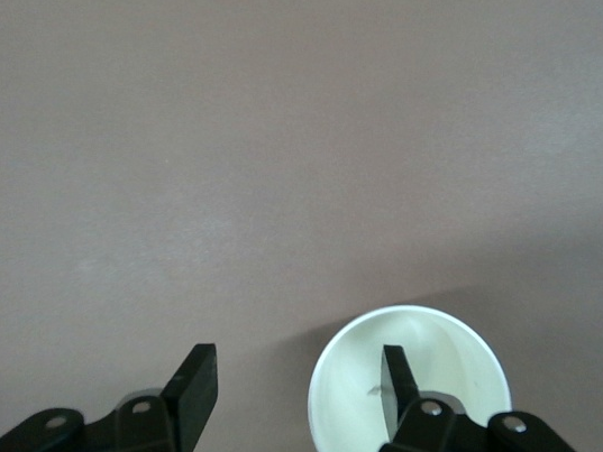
(1) Pixel (140, 367) — depth? Report lengths in millimeters. Tell me briefly.
Solution: About 263 mm from the camera.
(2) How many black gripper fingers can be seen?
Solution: Two black gripper fingers can be seen.
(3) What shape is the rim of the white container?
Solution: Round
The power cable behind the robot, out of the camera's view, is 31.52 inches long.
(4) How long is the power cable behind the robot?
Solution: The power cable is 31.52 inches long.
(5) How far does the camera sit from pixel (202, 446)? Report lengths in millimeters. Tell me briefly.
Solution: Looks like 257 mm.
(6) Can you tell how much farther the camera is from the cup near (349, 391) than from pixel (70, 439)? Report lengths in millimeters. Tell me briefly.
Solution: Depth difference is 133 mm.
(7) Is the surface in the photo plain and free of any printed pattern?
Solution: Yes, the surface is plain with no printed pattern.
(8) Give me the direct distance from the cup near (349, 391) to pixel (297, 339). Report lengths in millimeters. Tell me briefly.
Solution: It comes to 42 mm.
